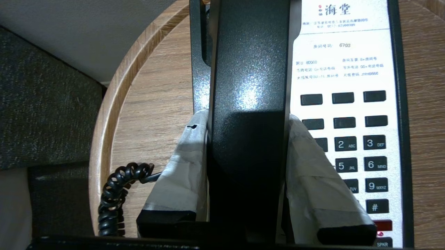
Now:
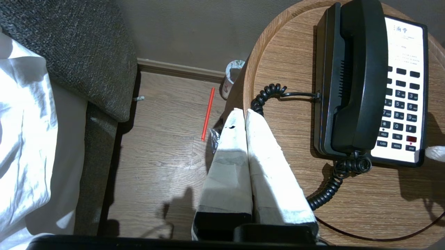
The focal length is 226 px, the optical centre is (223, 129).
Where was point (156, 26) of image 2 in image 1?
[93, 50]
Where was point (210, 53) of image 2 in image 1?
hidden
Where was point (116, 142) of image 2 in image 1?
hidden
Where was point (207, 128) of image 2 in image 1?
hidden
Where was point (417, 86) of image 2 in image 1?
[382, 120]
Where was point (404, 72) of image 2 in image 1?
[349, 98]
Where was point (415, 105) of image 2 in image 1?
[382, 159]
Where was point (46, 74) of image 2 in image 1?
out of view
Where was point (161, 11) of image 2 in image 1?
[84, 35]
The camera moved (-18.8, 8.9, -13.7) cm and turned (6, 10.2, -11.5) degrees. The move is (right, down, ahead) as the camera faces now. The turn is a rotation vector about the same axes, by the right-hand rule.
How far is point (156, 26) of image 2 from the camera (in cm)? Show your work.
Match in image 1: (93, 50)
Lens distortion: small
With the camera's turn undone = (93, 50) rotated by (-6, -10.2, 11.5) degrees = (58, 38)
Disparity in x = 58 - 156 = -98 px
Pixels from centre = 58 - 223 = -165 px
Depth = (focal length × move right - pixels from centre × move ahead) / disparity = (226 × (-18.8) - (-165) × (-13.7)) / (-98) = (-4248.8 - 2260.5) / (-98) = -6509.3 / (-98) = 66.4 cm
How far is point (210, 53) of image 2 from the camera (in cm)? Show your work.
Match in image 1: hidden, so can't triangulate
Depth ≈ 77.1 cm
